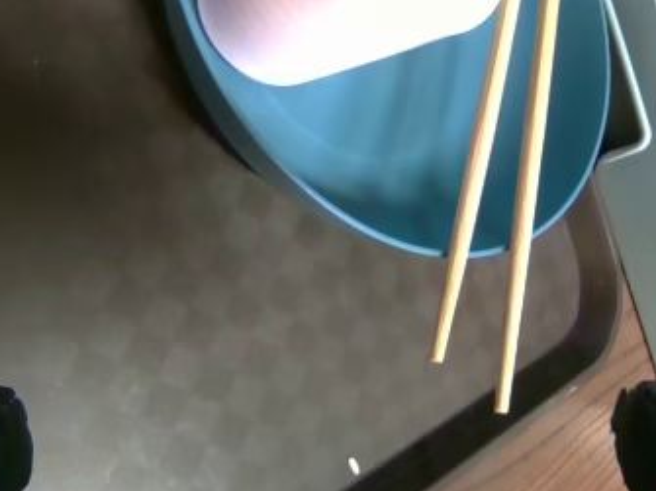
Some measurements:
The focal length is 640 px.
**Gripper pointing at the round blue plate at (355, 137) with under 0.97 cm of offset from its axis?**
Nope

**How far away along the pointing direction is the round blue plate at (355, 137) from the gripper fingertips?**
16.5 cm

